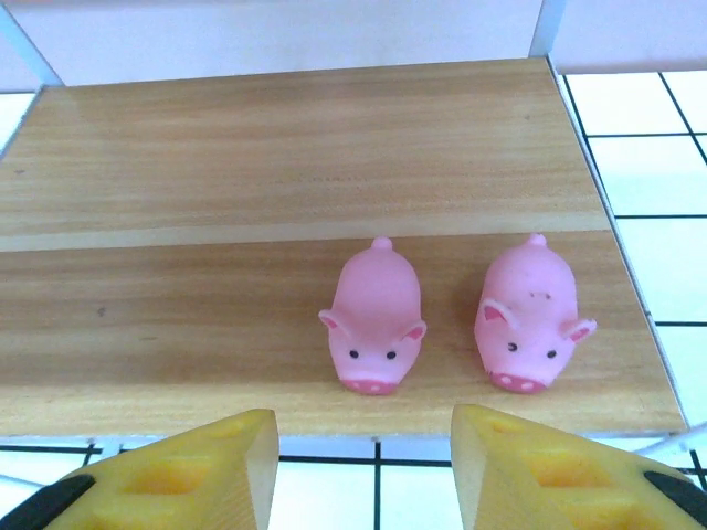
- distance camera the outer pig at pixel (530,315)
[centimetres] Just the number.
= 13.0
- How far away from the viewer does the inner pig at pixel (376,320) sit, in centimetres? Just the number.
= 13.4
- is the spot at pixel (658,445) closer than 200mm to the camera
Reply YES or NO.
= YES
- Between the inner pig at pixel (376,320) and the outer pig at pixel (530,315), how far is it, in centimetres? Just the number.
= 4.6
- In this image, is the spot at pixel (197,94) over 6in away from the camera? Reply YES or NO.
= YES
